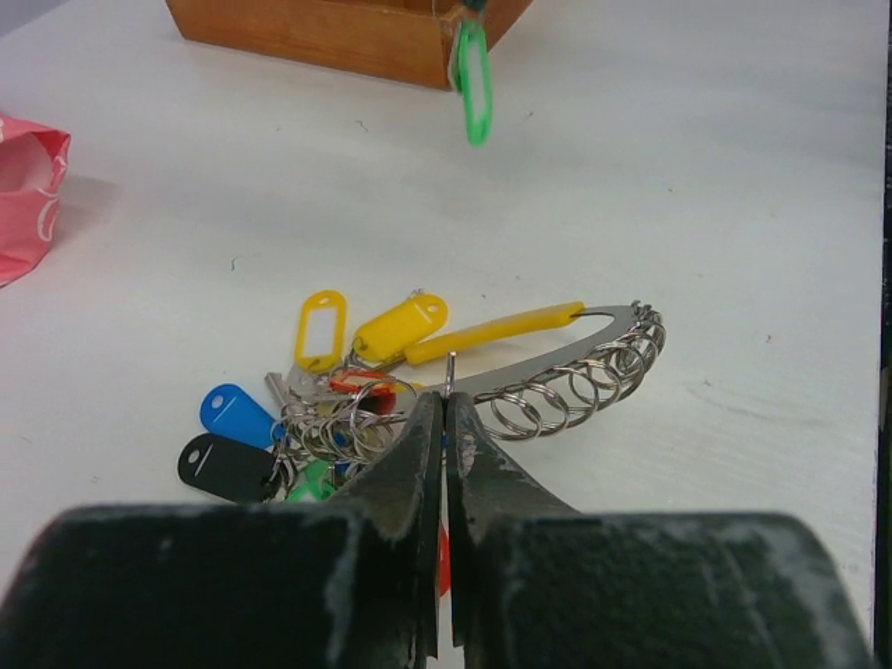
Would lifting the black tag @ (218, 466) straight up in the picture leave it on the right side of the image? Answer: no
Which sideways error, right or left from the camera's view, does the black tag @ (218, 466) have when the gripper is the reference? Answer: left
